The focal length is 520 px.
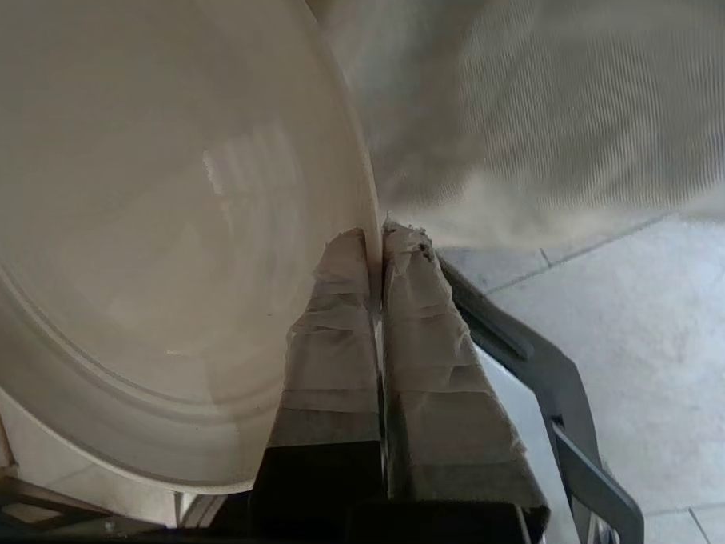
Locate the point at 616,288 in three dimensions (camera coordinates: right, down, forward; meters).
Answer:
(0.344, 0.022, 0.715)

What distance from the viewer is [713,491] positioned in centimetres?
74.2

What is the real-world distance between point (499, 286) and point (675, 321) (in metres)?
0.230

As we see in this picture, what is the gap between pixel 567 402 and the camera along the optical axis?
0.537 meters

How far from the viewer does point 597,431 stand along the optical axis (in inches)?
31.03

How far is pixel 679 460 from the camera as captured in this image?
0.750 meters

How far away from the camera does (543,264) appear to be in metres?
0.750

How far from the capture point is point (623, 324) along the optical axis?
2.383 feet

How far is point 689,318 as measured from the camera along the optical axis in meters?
0.686

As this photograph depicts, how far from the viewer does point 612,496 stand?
49.6 cm

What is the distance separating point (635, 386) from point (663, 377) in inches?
1.51

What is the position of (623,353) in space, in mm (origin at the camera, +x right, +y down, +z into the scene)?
(365, 114, 739)

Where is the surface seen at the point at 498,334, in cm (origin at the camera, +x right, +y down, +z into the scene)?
(13.0, 6.1, 50.4)

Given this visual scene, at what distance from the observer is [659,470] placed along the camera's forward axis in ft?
2.520
